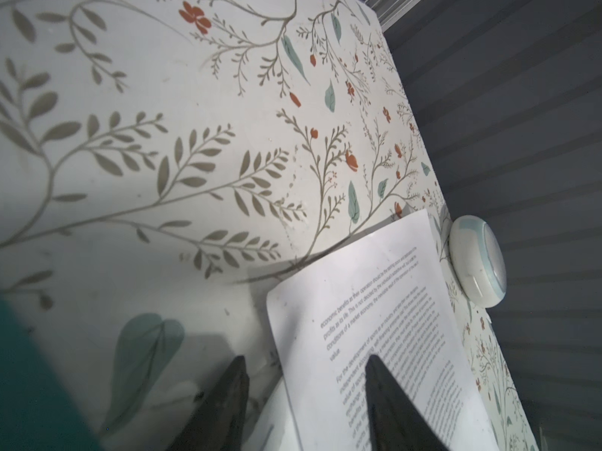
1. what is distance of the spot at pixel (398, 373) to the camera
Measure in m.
I'd estimate 0.172 metres.
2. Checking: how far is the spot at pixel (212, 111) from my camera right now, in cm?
Maybe 12.0 centimetres.
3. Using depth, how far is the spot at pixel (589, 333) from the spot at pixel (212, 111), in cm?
The distance is about 56.4 centimetres.
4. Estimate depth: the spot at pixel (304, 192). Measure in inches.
It's roughly 6.0 inches from the lens.
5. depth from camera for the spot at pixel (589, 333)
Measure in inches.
14.4 inches or so.
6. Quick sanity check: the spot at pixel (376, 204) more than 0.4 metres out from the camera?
no
